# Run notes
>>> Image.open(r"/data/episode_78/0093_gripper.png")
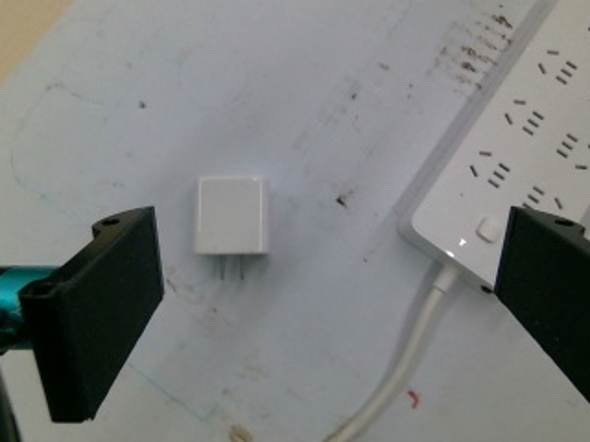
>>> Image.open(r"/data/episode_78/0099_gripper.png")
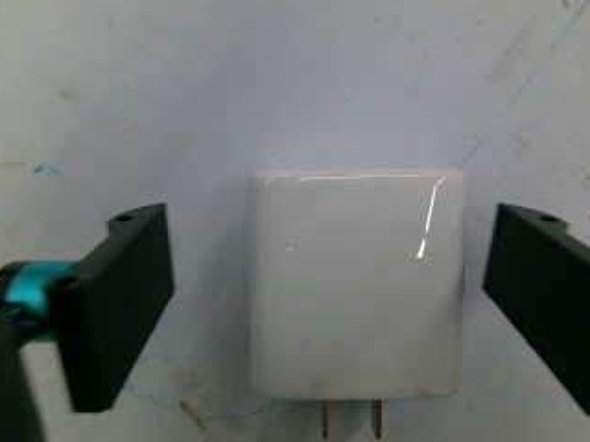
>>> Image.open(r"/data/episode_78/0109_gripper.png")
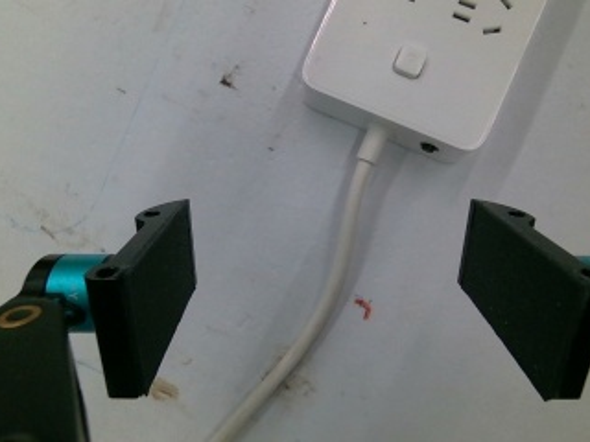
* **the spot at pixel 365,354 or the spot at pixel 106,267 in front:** the spot at pixel 106,267
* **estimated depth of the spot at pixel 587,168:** 19.5 cm
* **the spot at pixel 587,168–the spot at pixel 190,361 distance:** 22.1 cm
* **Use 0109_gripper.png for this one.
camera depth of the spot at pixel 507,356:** 19.6 cm
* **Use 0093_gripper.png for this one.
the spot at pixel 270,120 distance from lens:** 28.1 cm
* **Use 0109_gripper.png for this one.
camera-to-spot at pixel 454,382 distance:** 19.7 cm
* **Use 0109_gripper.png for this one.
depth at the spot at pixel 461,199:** 19.9 cm
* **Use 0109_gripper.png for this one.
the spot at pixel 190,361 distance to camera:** 20.8 cm
